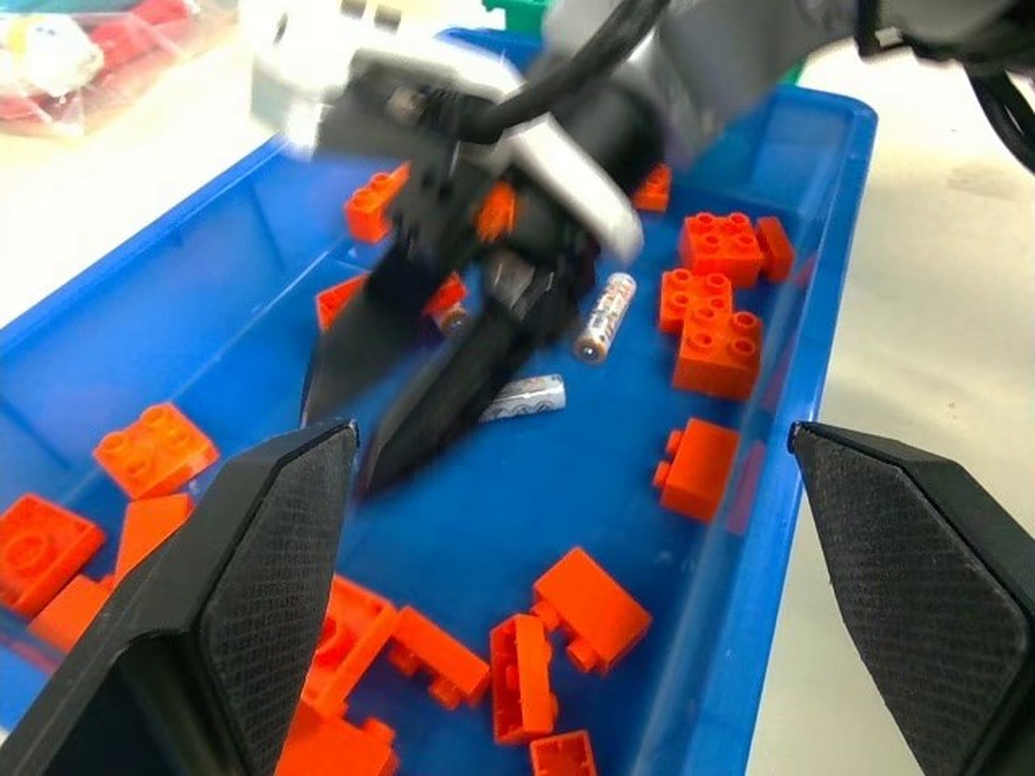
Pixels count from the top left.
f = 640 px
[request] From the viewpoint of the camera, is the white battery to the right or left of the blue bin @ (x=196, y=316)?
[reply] right
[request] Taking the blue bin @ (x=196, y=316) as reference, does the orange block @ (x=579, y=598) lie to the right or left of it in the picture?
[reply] right
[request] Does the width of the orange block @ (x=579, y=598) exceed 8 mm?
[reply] yep
